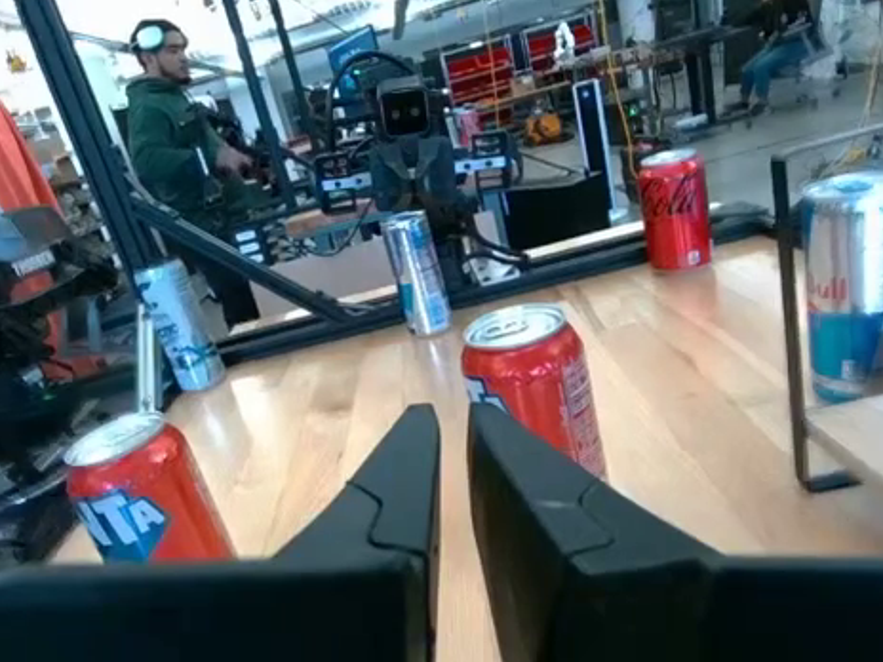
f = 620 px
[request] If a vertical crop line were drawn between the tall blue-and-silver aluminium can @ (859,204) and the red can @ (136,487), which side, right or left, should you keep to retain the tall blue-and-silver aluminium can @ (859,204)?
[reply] right
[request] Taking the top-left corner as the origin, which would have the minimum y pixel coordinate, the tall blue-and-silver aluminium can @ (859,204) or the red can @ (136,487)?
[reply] the tall blue-and-silver aluminium can
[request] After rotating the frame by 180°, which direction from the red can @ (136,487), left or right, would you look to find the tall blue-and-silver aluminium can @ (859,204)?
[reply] left
